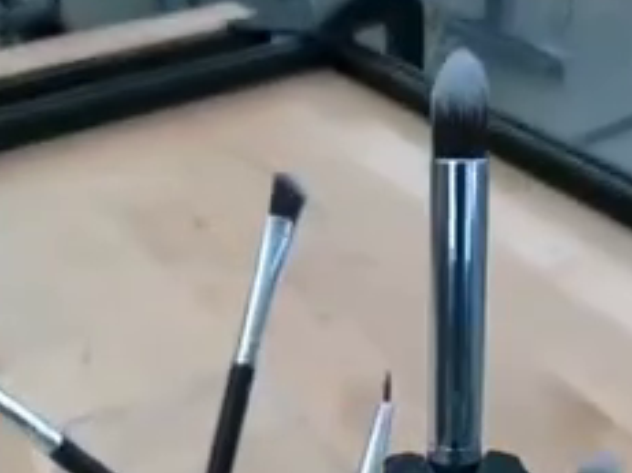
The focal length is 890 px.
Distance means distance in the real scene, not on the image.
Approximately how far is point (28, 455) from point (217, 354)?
8.6 centimetres

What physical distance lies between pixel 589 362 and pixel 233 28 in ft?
1.343

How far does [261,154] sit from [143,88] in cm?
10.5

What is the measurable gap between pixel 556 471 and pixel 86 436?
0.174m

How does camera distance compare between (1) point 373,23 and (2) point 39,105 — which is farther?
(1) point 373,23

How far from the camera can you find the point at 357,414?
33.6 centimetres

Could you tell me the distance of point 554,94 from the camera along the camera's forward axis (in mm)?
2757

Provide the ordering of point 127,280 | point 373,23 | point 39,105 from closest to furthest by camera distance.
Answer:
1. point 127,280
2. point 39,105
3. point 373,23

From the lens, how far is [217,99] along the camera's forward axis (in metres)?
0.612

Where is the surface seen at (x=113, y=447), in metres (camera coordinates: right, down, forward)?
(-0.075, 0.078, 0.327)

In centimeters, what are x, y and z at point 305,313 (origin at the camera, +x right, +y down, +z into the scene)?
(-0.4, 3.5, 39.5)

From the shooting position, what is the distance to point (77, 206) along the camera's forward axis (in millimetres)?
489

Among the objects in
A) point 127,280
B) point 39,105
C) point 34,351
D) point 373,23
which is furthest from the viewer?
point 373,23

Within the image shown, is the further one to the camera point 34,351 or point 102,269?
point 102,269

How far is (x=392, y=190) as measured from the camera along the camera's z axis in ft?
1.614

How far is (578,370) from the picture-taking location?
13.89 inches

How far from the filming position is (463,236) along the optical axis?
0.330 feet

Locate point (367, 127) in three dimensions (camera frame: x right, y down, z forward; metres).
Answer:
(0.033, -0.067, 0.565)

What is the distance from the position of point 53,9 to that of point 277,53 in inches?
65.24

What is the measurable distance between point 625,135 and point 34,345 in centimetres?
235.8

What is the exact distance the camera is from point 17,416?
20.3 cm

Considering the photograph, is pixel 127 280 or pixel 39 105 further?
pixel 39 105

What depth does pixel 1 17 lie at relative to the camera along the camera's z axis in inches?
80.66
